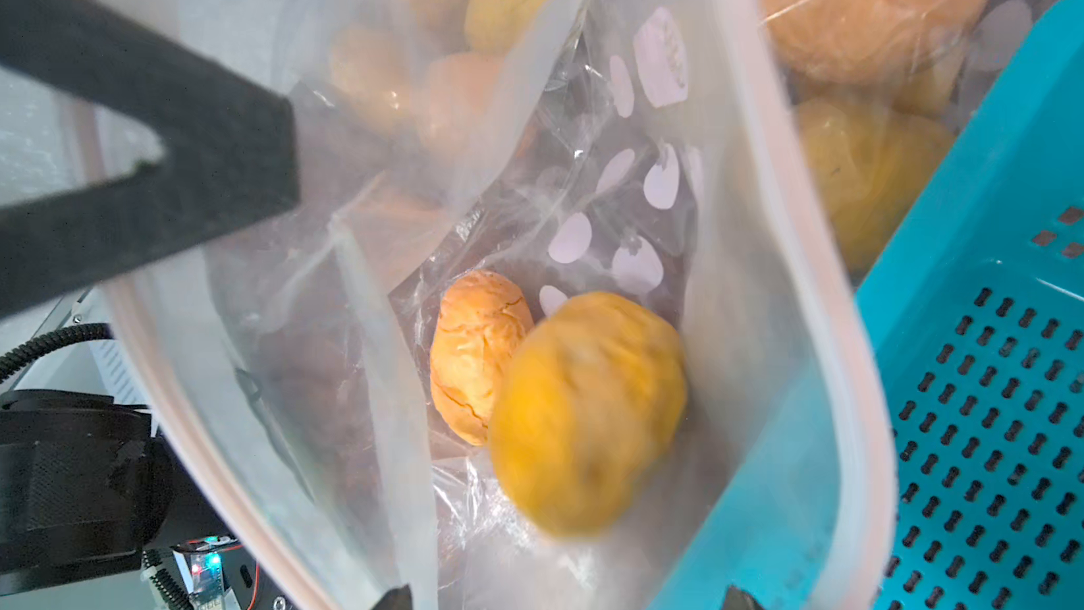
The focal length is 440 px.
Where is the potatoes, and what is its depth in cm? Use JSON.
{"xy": [475, 355], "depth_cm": 21.7}
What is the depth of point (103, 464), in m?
0.224
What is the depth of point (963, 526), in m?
0.192
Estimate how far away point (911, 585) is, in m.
0.197
